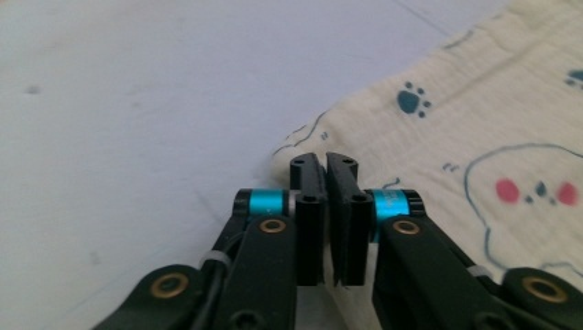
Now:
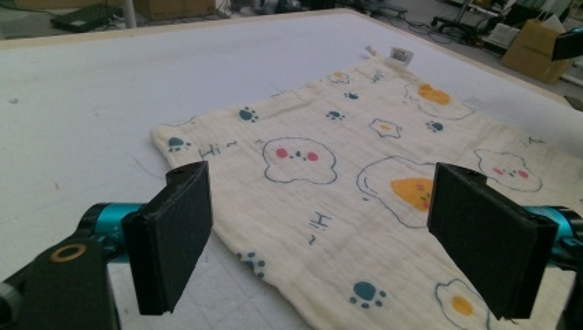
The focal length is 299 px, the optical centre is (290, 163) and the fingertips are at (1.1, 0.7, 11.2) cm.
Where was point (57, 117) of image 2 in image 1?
[86, 115]
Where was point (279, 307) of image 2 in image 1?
out of view
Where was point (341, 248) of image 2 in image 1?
out of view
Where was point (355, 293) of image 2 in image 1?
out of view
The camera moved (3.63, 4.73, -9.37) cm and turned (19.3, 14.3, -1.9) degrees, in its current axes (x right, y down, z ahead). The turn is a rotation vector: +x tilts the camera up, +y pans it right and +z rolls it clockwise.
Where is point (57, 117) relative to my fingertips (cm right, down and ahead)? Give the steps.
Match in image 1: (86, 115)
Lens distortion: small
Corrected for the turn = (86, 115) rotated by (-19.3, -14.3, 1.9) degrees = (-48, 208)
Shift in x = -48 - 57 = -105 px
Pixels from centre = -48 - 290 = -338 px
Depth = (focal length × move right - pixels from centre × move ahead) / shift = (299 × 3.63 - (-338) × (-9.37)) / (-105) = (1085.37 - 3167.06) / (-105) = -2081.69 / (-105) = 19.8 cm
Right of the camera ≈ -15.7 cm
Down from the camera ≈ -3.1 cm
From the fingertips = (right, down, depth) - fingertips = (-15.7, -3.1, 19.8) - (1.1, 0.7, 11.2) = (-16.8, -3.8, 8.6) cm
Would the fingertips close on that exact spot? no
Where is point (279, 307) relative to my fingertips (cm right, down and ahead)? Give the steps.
Match in image 1: out of view, so can't triangulate
Depth ≈ 13.3 cm
Right of the camera = (x - centre x) × depth / focal length = (279 - 290) × 13.3 / 299 = -0.5 cm
Down from the camera = (y - centre y) × depth / focal length = (307 - 163) × 13.3 / 299 = 6.4 cm
From the fingertips = (right, down, depth) - fingertips = (-0.5, 6.4, 13.3) - (1.1, 0.7, 11.2) = (-1.6, 5.7, 2.1) cm
Would the fingertips close on that exact spot? no
